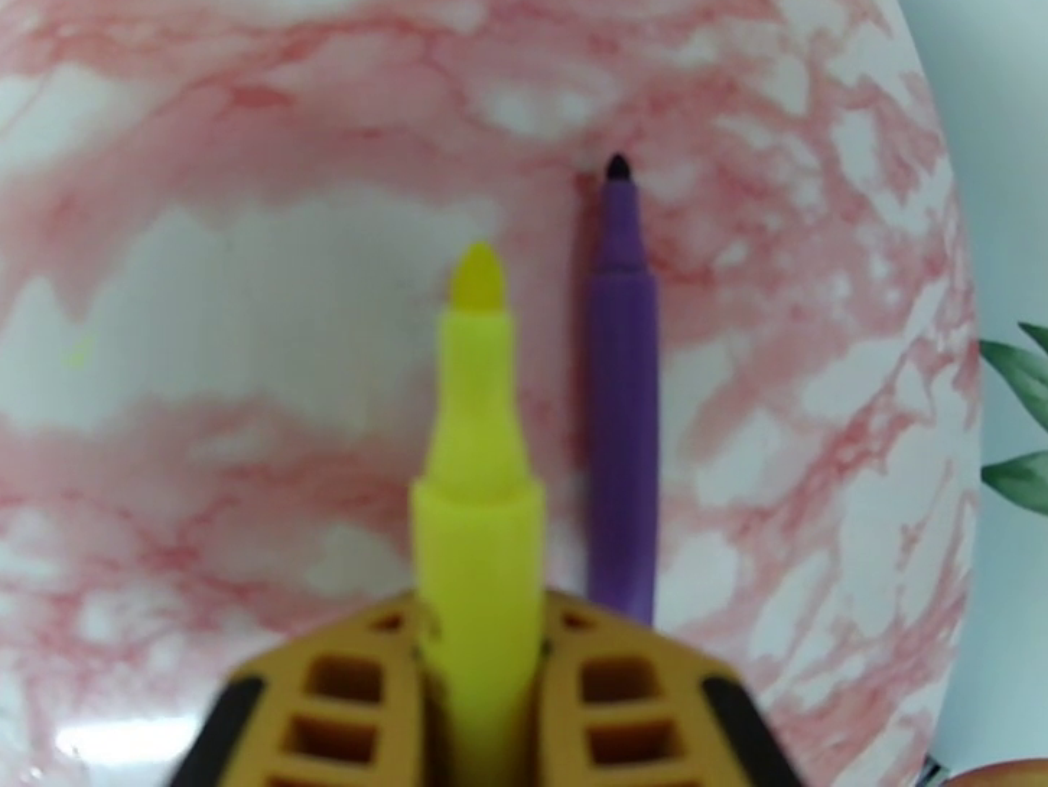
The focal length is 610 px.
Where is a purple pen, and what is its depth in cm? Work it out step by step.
Pixel: (621, 290)
Endpoints: (588, 390), (657, 389)
Size in the image = √((657 - 588)² + (390 - 389)²) = 69 px
True size ≈ 1.4 cm
Distance from the camera = focal length · true size / size in the image = 610 · 1.4 / 69 = 12.4 cm
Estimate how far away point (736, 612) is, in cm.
14.1
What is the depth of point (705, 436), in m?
0.136
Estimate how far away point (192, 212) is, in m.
0.102
